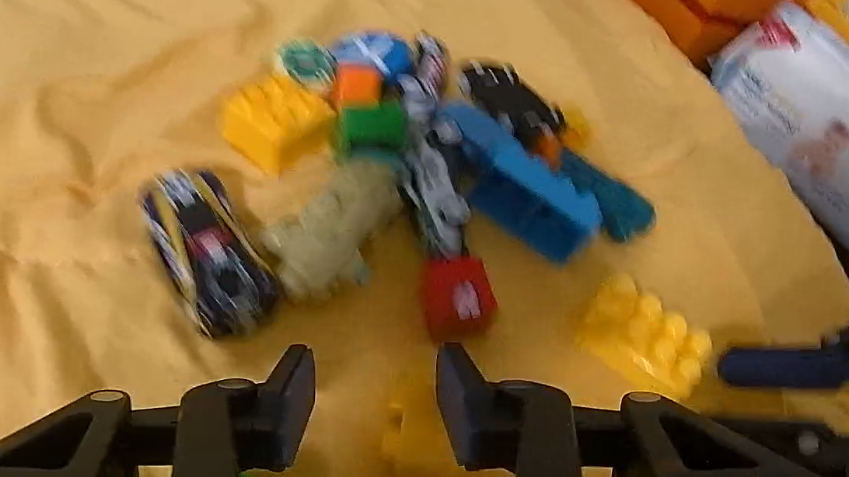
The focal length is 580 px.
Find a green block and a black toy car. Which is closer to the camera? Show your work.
Green block: pixel (382, 123), depth ≈ 21.0 cm
Black toy car: pixel (227, 287), depth ≈ 17.4 cm
Depths: 17.4 < 21.0
Answer: black toy car
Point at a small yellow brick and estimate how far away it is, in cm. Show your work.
Location: (274, 120)
Opposite edges: (238, 91), (313, 150)
Size in pixels = sqrt((313 - 238)^2 + (150 - 91)^2) = 95 px
Real size ≈ 3.8 cm
Distance = focal length * real size / size in pixels = 580 * 3.8 / 95 = 23.2 cm
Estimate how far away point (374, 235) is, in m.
0.206
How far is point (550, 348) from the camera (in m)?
0.201
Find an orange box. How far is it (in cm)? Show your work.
Location: (357, 84)
Opposite edges: (334, 85), (383, 88)
Size in pixels = sqrt((383 - 334)^2 + (88 - 85)^2) = 49 px
Real size ≈ 1.9 cm
Distance = focal length * real size / size in pixels = 580 * 1.9 / 49 = 22.5 cm
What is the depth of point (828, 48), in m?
0.279
